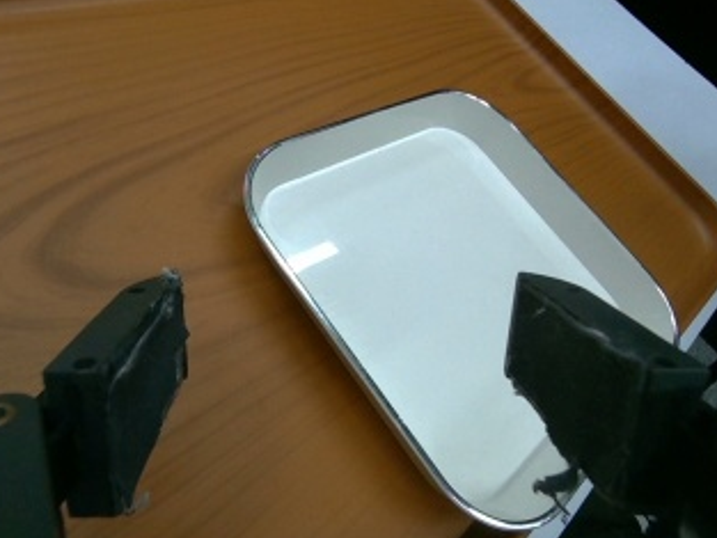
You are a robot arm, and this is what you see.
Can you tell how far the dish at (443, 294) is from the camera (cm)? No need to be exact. Roughly 21 centimetres.
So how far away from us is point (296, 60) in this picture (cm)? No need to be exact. 24 centimetres from the camera.
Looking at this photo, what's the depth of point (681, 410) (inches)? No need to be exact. Somewhere near 3 inches.
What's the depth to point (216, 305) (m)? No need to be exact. That's 0.16 metres.
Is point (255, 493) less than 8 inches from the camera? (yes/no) yes
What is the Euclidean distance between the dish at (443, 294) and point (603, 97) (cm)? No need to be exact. It's about 20 centimetres.
